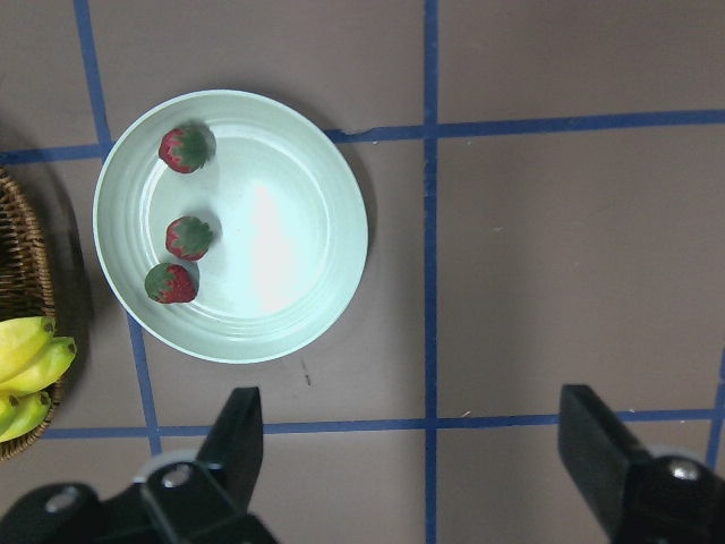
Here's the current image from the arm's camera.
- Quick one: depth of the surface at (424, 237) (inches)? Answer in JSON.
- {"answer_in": 15.9}
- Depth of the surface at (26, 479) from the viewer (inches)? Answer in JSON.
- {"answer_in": 18.5}
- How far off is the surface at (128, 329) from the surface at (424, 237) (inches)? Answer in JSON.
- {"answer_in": 9.8}
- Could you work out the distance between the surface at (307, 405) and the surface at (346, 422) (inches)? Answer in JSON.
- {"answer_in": 1.4}
